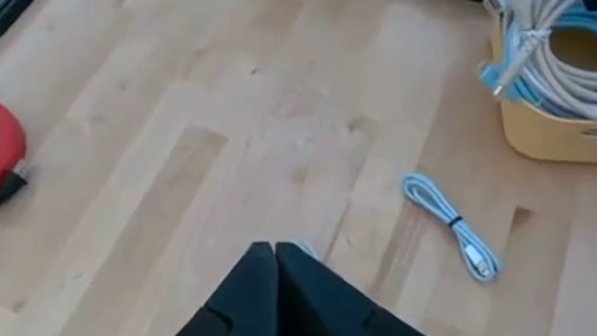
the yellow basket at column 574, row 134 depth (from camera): 18.3 inches
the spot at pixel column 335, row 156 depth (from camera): 20.4 inches
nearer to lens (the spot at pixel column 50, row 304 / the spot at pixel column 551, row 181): the spot at pixel column 50, row 304
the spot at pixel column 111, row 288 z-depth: 17.5 inches
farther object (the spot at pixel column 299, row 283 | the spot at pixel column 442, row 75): the spot at pixel column 442, row 75
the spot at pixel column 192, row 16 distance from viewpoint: 24.3 inches
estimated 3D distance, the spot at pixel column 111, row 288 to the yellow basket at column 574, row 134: 16.9 inches
